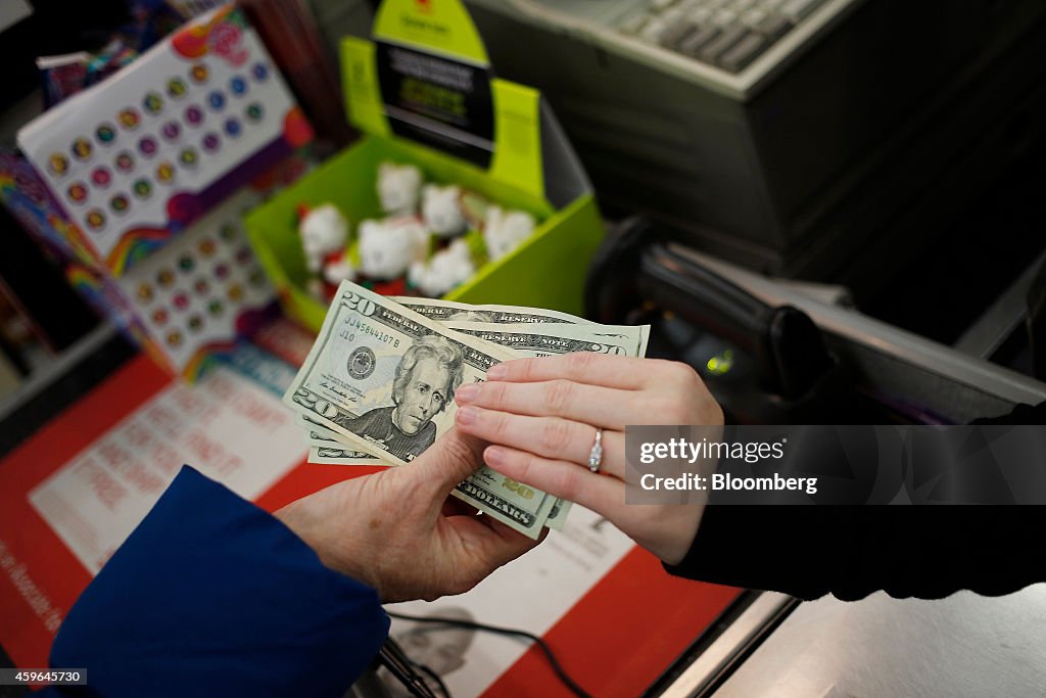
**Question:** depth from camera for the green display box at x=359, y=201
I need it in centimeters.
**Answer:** 109.2 centimeters

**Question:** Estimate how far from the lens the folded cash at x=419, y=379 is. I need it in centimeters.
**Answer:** 73.9 centimeters

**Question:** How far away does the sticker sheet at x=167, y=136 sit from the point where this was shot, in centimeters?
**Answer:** 97.3 centimeters

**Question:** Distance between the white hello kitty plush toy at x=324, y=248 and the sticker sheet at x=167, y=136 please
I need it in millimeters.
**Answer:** 137 millimeters

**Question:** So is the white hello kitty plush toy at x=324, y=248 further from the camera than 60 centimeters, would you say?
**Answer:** Yes

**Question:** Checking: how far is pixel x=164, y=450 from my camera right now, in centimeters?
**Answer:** 99.8 centimeters

